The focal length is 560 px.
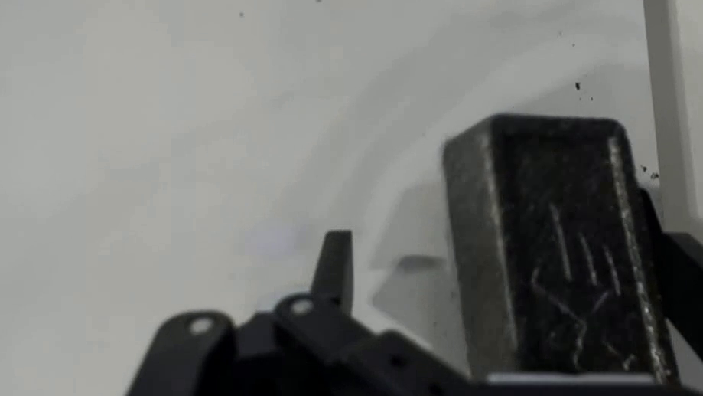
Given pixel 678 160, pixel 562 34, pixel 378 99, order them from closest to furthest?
pixel 378 99
pixel 562 34
pixel 678 160

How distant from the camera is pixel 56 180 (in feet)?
0.51

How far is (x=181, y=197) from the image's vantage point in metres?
0.16

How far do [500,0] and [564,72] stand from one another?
3.8 centimetres

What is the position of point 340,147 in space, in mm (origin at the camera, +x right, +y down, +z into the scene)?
(-3, -16, 181)

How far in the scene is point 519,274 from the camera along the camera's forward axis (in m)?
0.14

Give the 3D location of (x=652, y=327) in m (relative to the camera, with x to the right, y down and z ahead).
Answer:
(0.080, 0.034, 0.144)

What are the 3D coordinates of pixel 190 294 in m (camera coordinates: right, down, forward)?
(-0.045, 0.027, 0.162)

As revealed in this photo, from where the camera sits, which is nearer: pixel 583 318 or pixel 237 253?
pixel 583 318

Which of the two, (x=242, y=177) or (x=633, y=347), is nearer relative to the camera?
(x=633, y=347)

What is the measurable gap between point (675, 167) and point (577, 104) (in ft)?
0.29

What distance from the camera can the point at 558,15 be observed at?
217 mm

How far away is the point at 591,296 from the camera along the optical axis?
14.3cm

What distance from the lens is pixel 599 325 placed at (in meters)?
0.14

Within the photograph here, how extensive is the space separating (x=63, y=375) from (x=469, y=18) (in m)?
0.17

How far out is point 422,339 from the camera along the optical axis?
18.0 centimetres

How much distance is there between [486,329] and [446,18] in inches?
4.45

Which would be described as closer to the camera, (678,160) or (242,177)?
(242,177)

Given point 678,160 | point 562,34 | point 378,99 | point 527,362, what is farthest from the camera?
point 678,160

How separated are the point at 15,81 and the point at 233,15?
0.06m

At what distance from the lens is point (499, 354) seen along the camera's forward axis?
5.61 inches

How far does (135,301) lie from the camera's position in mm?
157

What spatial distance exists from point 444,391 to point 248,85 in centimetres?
11.9
